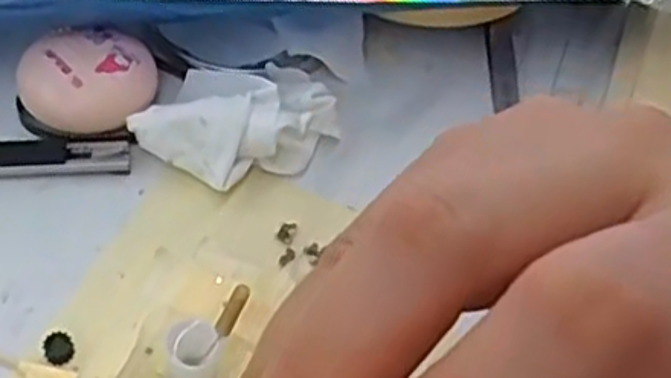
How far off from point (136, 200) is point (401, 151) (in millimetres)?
106

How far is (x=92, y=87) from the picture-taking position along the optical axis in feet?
1.009

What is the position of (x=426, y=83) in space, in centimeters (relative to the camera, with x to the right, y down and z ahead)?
(3.5, -4.1, 36.2)

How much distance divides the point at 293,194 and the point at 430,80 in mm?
86

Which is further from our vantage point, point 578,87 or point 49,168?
point 578,87

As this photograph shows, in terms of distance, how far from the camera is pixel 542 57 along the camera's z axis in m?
0.374

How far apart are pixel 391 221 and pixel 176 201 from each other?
18.6 centimetres

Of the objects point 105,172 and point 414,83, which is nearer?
point 105,172

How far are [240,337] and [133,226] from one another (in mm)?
77

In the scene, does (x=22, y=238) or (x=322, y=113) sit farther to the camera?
(x=322, y=113)

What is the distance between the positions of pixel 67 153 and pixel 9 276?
0.054 metres

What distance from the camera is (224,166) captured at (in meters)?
0.304

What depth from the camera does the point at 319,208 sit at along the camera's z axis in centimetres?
30.7

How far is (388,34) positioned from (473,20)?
37 mm

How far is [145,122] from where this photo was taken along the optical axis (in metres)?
0.306

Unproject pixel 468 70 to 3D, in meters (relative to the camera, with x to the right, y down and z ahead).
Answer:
(0.052, -0.046, 0.368)

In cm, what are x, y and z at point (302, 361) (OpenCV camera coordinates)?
(-0.5, 2.5, 12.9)

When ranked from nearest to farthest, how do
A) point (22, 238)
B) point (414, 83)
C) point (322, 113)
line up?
point (22, 238) < point (322, 113) < point (414, 83)

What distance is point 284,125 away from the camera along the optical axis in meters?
0.308

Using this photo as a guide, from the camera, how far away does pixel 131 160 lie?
310mm

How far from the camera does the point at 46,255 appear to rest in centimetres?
28.1

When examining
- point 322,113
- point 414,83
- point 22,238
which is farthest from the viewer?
point 414,83

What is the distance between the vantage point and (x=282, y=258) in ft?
0.966
